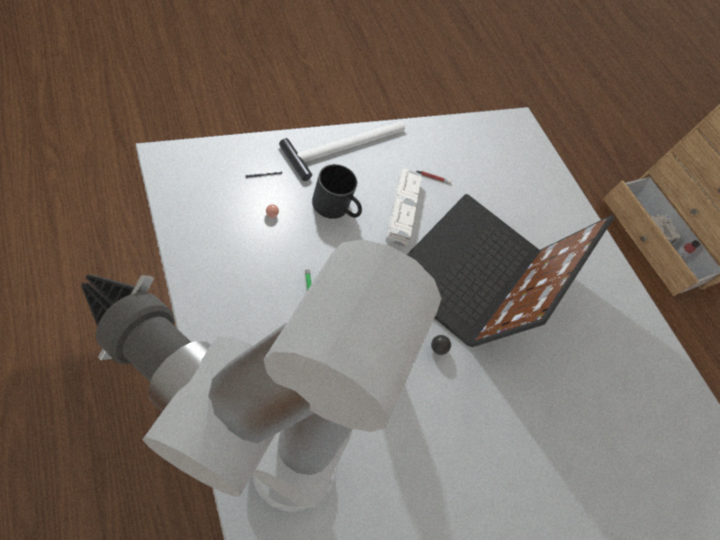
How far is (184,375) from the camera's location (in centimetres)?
51.2

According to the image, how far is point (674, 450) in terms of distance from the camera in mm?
1080

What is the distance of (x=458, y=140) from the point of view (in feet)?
4.54

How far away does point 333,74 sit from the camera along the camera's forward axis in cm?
236.1

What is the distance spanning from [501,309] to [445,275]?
0.446 ft

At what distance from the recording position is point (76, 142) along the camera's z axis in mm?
1856

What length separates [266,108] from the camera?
7.084ft

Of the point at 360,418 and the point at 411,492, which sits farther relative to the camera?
the point at 411,492

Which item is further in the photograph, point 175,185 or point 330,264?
point 175,185

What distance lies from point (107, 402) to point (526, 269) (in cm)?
117.1

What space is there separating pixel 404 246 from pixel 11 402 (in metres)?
1.13

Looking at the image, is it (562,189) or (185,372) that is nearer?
(185,372)

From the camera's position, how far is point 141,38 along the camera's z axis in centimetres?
218.4

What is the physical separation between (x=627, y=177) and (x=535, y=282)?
1751 millimetres

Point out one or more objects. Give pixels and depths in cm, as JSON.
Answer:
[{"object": "ball", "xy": [441, 345], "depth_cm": 102.7}, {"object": "mug", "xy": [337, 184], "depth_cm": 118.3}, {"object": "hammer", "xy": [333, 148], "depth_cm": 123.4}, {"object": "laptop", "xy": [498, 272], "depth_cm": 118.2}]

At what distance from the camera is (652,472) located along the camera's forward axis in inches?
41.04

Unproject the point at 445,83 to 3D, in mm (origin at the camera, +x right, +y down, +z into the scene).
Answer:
(411, -894, 2525)

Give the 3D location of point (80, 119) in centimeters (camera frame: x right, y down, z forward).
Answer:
(-101.1, -54.6, 190.9)
